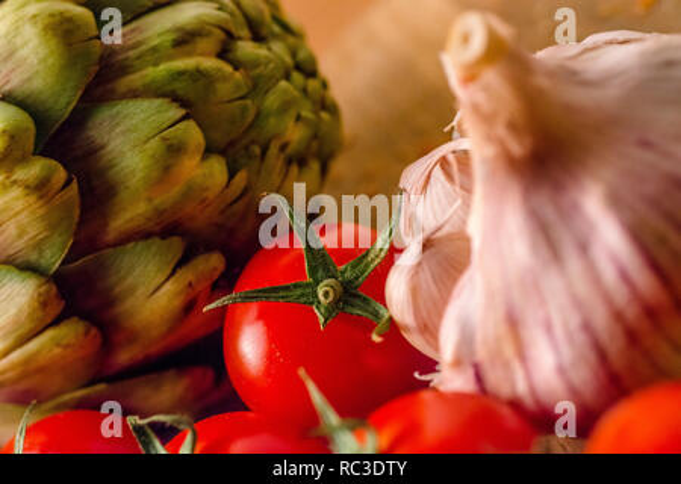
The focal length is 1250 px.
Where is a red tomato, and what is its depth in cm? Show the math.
Location: (314, 347)
Endpoints: (227, 312), (422, 383)
Span in pixels = √((422 − 227)² + (383 − 312)²) = 208 px
Real span ≈ 3.3 cm
Distance from the camera = focal length × real span / span in pixels = 1250 × 3.3 / 208 = 19.8 cm
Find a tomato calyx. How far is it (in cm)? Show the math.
Location: (327, 279)
Endpoints: (205, 309), (370, 274)
Span in pixels = √((370 − 205)² + (309 − 274)²) = 169 px
Real span ≈ 2.6 cm
Distance from the camera = focal length × real span / span in pixels = 1250 × 2.6 / 169 = 19.2 cm
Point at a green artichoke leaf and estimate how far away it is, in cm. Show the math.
Location: (135, 170)
Endpoints: (76, 176), (223, 161)
Span in pixels = √((223 − 76)² + (176 − 161)²) = 148 px
Real span ≈ 2.4 cm
Distance from the camera = focal length × real span / span in pixels = 1250 × 2.4 / 148 = 20.3 cm
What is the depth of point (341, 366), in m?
0.19
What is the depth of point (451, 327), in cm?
16.3
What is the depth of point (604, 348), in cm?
15.4
